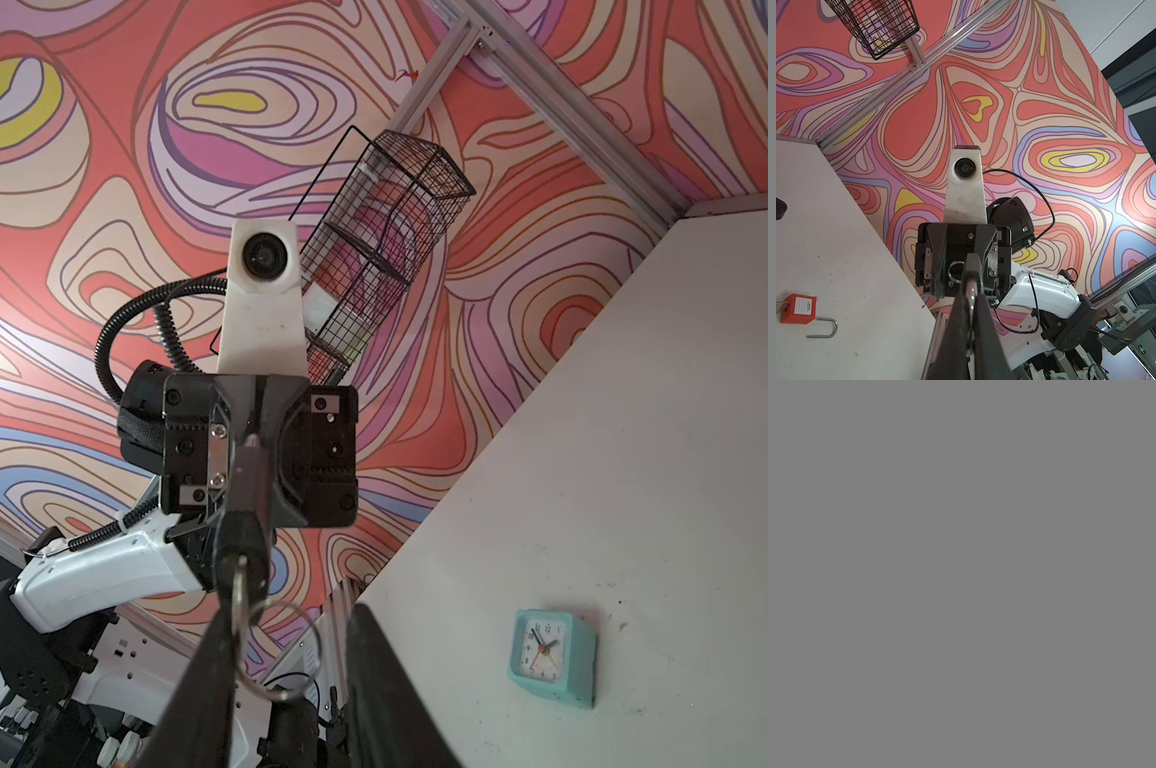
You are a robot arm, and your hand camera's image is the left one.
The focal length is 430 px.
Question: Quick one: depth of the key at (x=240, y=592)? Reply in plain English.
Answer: The distance between the lens and the key at (x=240, y=592) is 3.6 inches.

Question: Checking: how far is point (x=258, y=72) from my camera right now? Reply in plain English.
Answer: From the viewpoint of this photo, point (x=258, y=72) is 22.4 inches away.

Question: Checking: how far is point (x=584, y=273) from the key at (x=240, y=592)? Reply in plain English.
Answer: The distance separating point (x=584, y=273) and the key at (x=240, y=592) is roughly 29.7 inches.

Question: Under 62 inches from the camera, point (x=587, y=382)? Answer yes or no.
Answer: Yes

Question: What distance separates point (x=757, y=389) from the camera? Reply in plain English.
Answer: The distance from the camera to point (x=757, y=389) is 18.3 inches.

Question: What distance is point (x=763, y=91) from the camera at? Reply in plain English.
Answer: From the lens, point (x=763, y=91) is about 20.6 inches away.

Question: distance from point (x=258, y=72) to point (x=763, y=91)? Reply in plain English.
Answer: The estimated distance from point (x=763, y=91) to point (x=258, y=72) is 21.9 inches.

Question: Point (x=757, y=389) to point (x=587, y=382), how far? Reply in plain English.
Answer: The straight-line distance between point (x=757, y=389) and point (x=587, y=382) is 6.9 inches.

